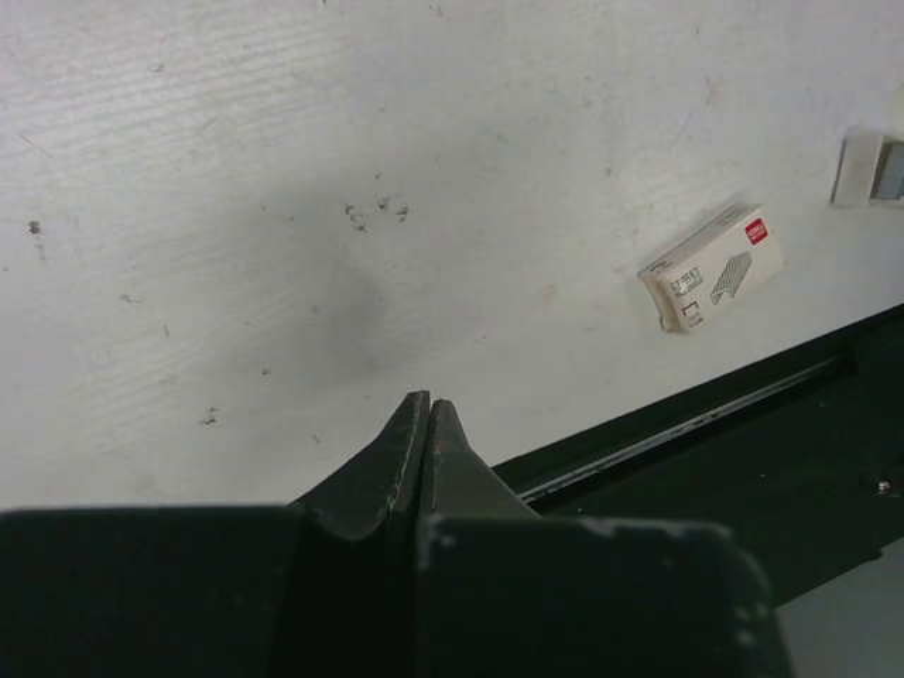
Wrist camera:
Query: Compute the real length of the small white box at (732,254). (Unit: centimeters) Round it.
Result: Approx. 5 cm
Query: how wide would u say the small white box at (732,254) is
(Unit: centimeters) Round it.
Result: Approx. 3 cm
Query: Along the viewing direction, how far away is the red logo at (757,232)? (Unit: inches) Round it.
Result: Approx. 9 in
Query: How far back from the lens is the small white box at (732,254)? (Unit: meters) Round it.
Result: Approx. 0.22 m
